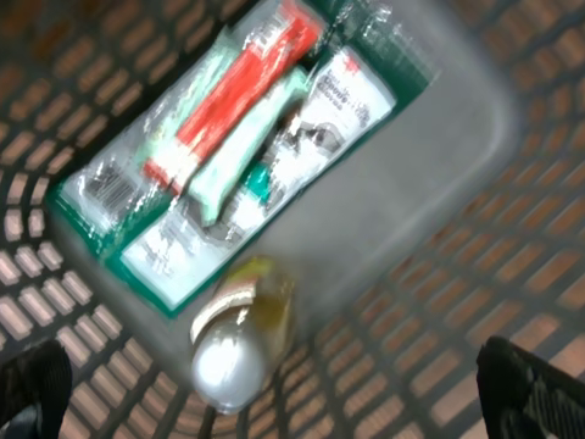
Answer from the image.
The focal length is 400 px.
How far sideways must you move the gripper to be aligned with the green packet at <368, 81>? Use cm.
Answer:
right by 7.1 centimetres
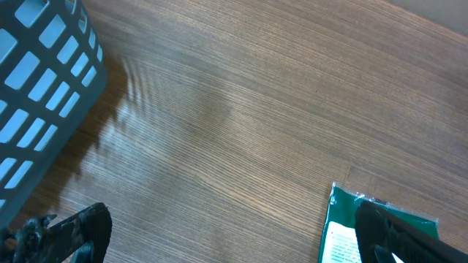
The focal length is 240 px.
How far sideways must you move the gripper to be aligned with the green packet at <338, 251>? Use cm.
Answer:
right by 11.4 centimetres
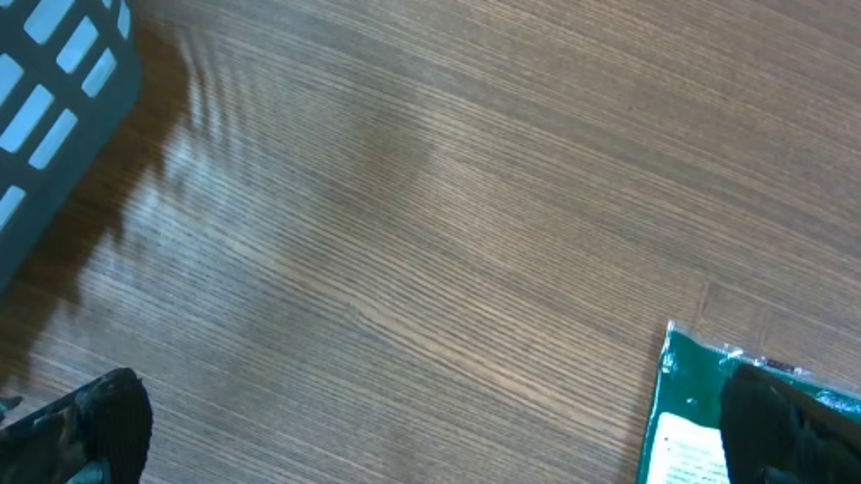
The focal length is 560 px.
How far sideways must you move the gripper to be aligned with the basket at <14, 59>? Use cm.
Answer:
left by 14.3 centimetres
